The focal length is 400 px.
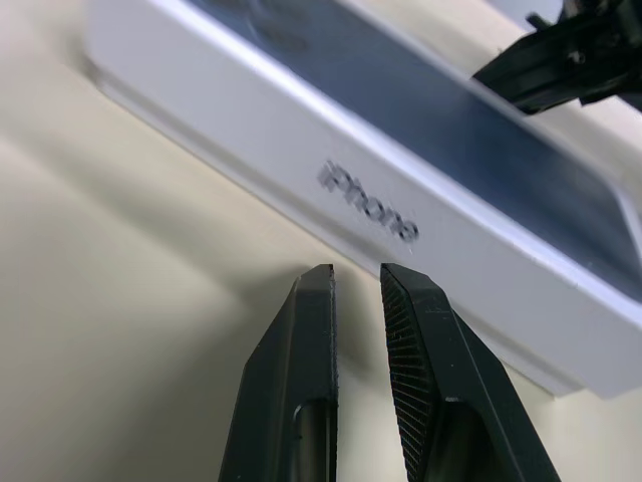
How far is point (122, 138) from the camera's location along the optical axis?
0.111m

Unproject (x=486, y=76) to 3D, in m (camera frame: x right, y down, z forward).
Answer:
(0.073, -0.073, 0.172)

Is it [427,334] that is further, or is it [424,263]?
[424,263]

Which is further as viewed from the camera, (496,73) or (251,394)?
(496,73)

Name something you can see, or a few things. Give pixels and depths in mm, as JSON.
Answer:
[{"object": "white box", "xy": [301, 151], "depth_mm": 96}]

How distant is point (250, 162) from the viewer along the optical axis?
106 millimetres

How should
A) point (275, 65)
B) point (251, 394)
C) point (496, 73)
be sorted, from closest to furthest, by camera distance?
1. point (251, 394)
2. point (275, 65)
3. point (496, 73)

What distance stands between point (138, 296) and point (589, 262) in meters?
0.113

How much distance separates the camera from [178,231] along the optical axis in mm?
101

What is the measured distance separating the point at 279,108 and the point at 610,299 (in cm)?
9.0

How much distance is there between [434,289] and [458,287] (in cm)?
2.9

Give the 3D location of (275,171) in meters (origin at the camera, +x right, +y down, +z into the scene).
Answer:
(-0.012, -0.019, 0.104)

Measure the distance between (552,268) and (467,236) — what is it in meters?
0.021

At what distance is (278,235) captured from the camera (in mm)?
114

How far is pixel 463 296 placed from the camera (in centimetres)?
10.2

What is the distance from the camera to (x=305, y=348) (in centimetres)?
6.5

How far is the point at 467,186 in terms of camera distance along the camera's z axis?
0.098 meters

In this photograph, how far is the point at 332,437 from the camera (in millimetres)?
62
